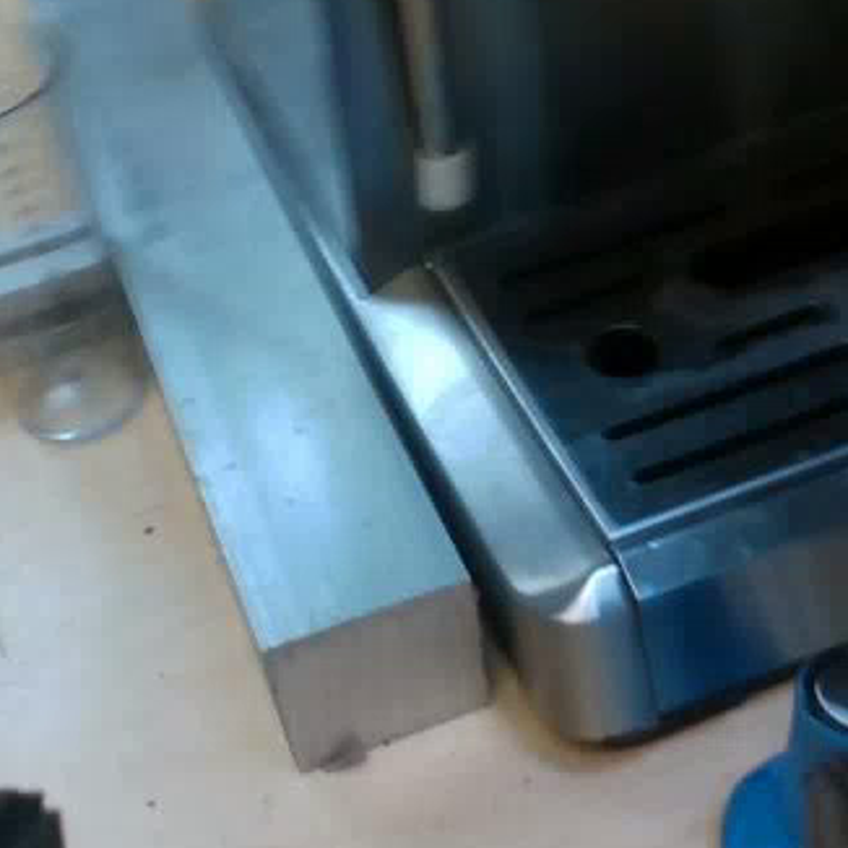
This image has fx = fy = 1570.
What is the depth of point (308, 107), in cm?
43.9
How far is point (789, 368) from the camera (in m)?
0.38
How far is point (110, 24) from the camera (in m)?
0.54
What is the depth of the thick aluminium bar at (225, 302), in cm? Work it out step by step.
Actual size ≈ 5.1 cm
Opposite edges: (142, 333), (315, 269)
Apparent size = √((315 - 142)² + (333 - 269)²) = 184 px
Depth = focal length × actual size / apparent size = 1570 × 5.1 / 184 = 43.5 cm
